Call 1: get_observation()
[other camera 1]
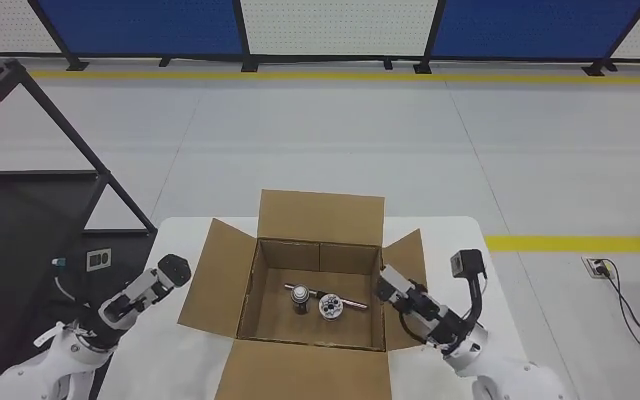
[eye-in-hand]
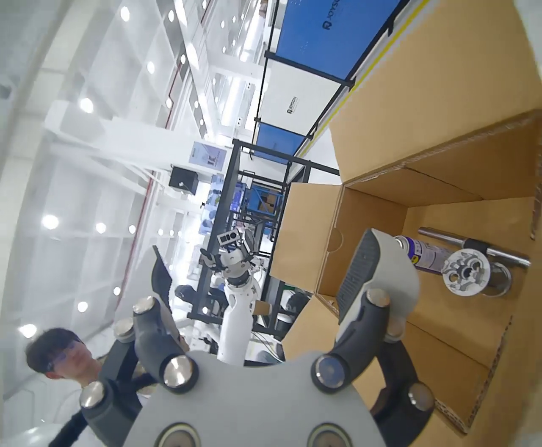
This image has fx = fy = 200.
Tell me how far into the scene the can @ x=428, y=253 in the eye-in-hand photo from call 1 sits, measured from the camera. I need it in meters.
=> The range from the camera to the can @ x=428, y=253 in the eye-in-hand photo from call 1 is 0.28 m.
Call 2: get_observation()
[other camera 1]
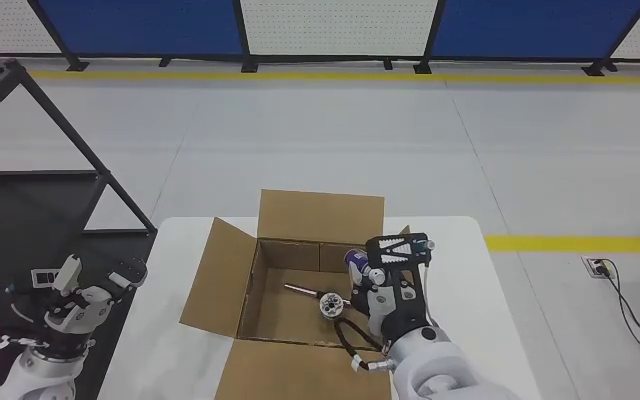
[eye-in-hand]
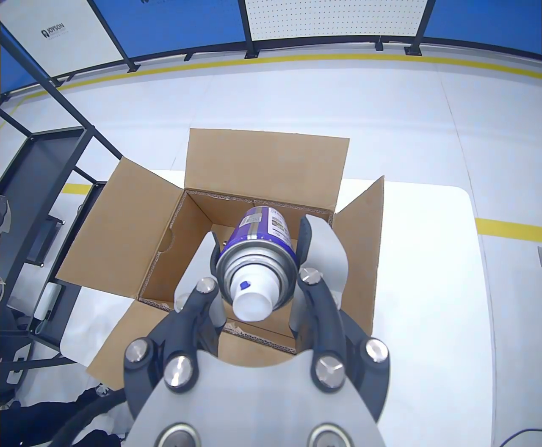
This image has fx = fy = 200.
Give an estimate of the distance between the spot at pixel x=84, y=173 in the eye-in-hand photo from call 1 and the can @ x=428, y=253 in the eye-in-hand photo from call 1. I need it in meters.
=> The straight-line distance between the spot at pixel x=84, y=173 in the eye-in-hand photo from call 1 and the can @ x=428, y=253 in the eye-in-hand photo from call 1 is 4.39 m.
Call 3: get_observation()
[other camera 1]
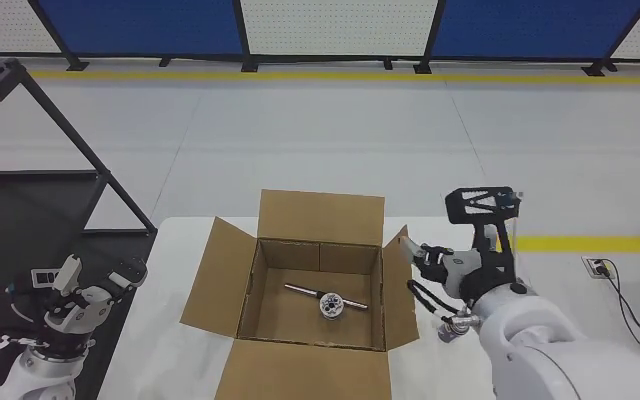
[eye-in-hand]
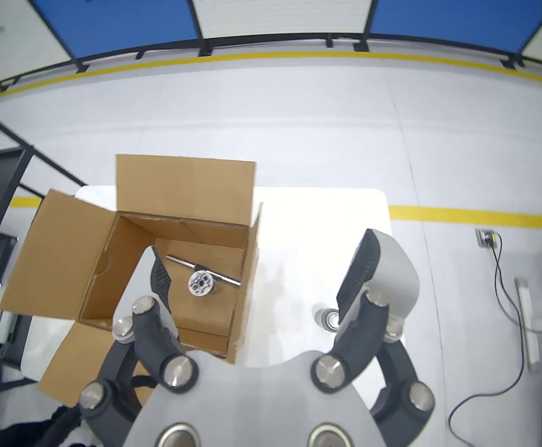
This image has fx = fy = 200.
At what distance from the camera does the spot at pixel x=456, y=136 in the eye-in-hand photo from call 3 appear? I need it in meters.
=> The camera is separated from the spot at pixel x=456, y=136 in the eye-in-hand photo from call 3 by 1.41 m.
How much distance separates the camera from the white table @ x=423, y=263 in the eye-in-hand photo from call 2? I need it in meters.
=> From where the picture was taken, the white table @ x=423, y=263 in the eye-in-hand photo from call 2 is about 0.44 m away.
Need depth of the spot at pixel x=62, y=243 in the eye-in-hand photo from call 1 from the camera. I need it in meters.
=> The distance between the lens and the spot at pixel x=62, y=243 in the eye-in-hand photo from call 1 is 3.05 m.
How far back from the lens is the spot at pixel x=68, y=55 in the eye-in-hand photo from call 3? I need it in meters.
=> The depth at the spot at pixel x=68, y=55 in the eye-in-hand photo from call 3 is 2.03 m.
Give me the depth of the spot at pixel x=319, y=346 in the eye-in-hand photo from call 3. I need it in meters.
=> The spot at pixel x=319, y=346 in the eye-in-hand photo from call 3 sits 0.45 m from the camera.
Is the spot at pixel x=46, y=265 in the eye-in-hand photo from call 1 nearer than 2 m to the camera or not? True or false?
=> false
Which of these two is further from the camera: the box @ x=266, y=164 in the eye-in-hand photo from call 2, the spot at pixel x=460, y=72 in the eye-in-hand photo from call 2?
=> Checking the box @ x=266, y=164 in the eye-in-hand photo from call 2 against the spot at pixel x=460, y=72 in the eye-in-hand photo from call 2, the farther from the camera turns out to be the spot at pixel x=460, y=72 in the eye-in-hand photo from call 2.
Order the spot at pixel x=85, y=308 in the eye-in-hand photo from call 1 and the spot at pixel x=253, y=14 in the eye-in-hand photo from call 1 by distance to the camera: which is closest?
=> Checking the spot at pixel x=85, y=308 in the eye-in-hand photo from call 1 against the spot at pixel x=253, y=14 in the eye-in-hand photo from call 1, the one with less depth is the spot at pixel x=85, y=308 in the eye-in-hand photo from call 1.
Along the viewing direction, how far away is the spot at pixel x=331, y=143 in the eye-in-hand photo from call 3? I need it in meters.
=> The spot at pixel x=331, y=143 in the eye-in-hand photo from call 3 lies at roughly 1.45 m from the camera.
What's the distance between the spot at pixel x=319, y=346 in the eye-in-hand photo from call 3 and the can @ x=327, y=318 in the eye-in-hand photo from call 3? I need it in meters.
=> Between the spot at pixel x=319, y=346 in the eye-in-hand photo from call 3 and the can @ x=327, y=318 in the eye-in-hand photo from call 3, the distance is 0.09 m.
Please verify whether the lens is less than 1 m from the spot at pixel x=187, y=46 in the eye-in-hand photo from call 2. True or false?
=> false
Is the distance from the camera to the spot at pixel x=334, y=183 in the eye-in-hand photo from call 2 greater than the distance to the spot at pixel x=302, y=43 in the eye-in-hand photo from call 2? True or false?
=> false
